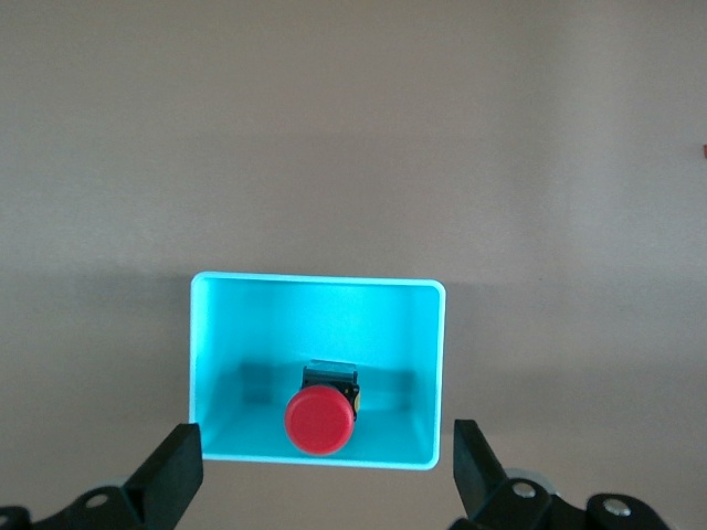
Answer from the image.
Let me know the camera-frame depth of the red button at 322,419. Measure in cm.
23.1 centimetres

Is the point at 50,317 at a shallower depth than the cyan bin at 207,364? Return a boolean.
false

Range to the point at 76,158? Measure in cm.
31.1 centimetres

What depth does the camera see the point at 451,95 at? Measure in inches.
11.9 inches

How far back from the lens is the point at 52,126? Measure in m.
0.311 metres

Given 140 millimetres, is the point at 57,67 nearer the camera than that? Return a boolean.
false

